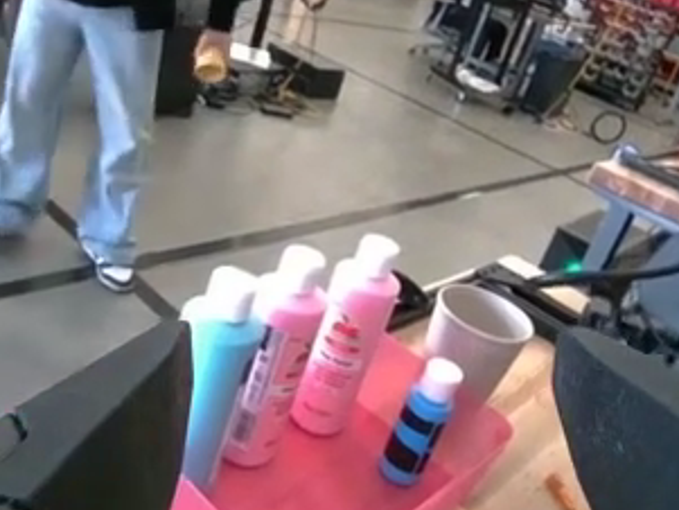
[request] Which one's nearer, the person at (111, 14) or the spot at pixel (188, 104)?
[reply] person at (111, 14)
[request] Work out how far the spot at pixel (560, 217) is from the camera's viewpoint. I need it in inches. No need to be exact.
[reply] 164
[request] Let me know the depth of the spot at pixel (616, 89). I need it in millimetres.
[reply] 5440
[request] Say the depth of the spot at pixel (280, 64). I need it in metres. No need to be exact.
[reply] 4.69
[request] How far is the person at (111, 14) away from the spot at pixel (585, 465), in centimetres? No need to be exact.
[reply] 191
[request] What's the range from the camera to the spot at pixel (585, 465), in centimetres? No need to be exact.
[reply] 10
